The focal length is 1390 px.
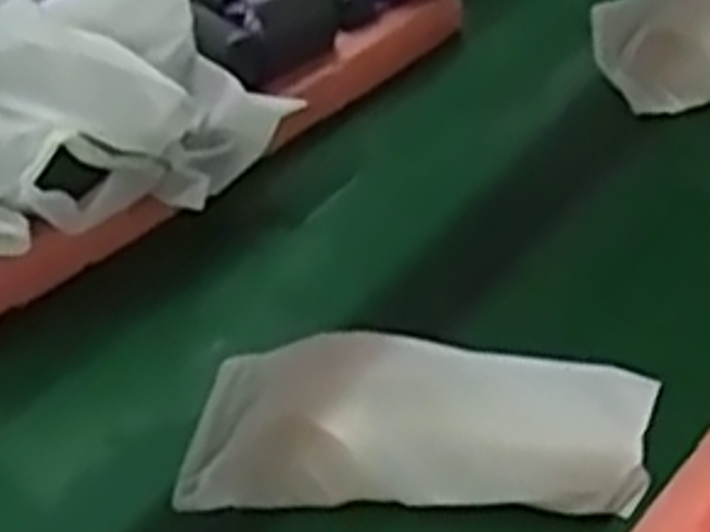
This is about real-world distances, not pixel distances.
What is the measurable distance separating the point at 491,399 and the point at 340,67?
0.338m

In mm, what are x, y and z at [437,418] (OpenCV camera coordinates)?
(34, 63, 573)

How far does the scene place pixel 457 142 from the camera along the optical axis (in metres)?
1.007

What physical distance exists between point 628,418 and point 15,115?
0.355 meters

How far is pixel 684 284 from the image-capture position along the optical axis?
76.5 centimetres

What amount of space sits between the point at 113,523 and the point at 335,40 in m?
0.320

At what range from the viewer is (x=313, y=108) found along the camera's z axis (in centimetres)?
82.9

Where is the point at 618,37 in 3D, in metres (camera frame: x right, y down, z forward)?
(0.150, -0.130, 0.794)

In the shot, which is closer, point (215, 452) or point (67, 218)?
point (215, 452)

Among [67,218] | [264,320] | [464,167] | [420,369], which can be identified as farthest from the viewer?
[464,167]

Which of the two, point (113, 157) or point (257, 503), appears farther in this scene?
point (113, 157)

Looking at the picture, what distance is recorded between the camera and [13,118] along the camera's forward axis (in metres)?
0.721

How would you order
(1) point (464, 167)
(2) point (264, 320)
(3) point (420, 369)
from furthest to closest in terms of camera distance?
(1) point (464, 167) > (2) point (264, 320) > (3) point (420, 369)

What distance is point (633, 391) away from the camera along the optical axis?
1.831ft

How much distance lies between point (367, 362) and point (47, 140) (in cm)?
22.2

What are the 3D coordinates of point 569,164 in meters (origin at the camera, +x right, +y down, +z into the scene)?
(0.119, -0.056, 0.772)

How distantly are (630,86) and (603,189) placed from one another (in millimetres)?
67

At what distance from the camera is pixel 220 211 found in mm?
810

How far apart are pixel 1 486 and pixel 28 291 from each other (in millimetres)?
109

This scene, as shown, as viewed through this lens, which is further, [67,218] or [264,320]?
[264,320]

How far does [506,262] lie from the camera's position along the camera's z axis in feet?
2.457

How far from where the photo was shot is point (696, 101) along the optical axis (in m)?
0.798

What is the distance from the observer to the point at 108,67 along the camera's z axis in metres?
0.704
